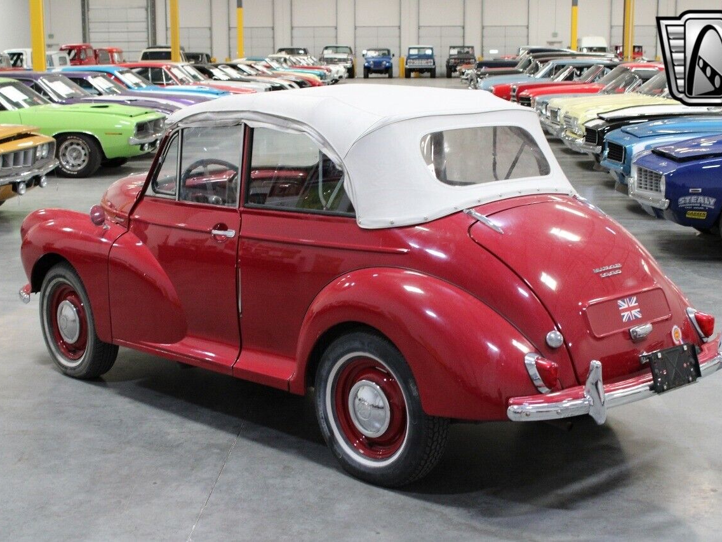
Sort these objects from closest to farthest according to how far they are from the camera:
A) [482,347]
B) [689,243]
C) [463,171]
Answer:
[482,347]
[463,171]
[689,243]

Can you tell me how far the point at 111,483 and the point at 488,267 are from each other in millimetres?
1899

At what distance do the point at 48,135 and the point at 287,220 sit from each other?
10.9 m

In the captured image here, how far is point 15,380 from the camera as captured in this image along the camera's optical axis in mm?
5886

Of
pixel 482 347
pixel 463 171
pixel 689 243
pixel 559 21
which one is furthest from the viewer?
pixel 559 21

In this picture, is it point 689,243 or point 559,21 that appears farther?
point 559,21

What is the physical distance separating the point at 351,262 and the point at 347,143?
0.56 m

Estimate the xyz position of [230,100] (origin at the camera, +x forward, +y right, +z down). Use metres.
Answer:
(5.24, -0.68, -0.89)

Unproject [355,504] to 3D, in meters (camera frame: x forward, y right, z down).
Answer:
(4.15, -0.02, 0.97)

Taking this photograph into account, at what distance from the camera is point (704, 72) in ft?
46.1

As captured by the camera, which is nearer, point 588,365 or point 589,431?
point 588,365

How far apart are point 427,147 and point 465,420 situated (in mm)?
1326

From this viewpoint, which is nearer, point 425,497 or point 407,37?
point 425,497

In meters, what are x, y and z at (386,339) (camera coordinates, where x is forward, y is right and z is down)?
(4.21, 0.11, 0.29)

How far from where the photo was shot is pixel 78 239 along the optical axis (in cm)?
562

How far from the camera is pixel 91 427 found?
509 cm

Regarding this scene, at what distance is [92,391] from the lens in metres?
5.68

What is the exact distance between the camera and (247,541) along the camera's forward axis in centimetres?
383

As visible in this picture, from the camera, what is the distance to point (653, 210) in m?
9.41

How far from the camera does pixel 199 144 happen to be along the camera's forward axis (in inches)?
209

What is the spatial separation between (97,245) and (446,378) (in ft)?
7.99

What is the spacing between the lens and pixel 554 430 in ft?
16.3

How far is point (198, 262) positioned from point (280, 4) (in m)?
51.1
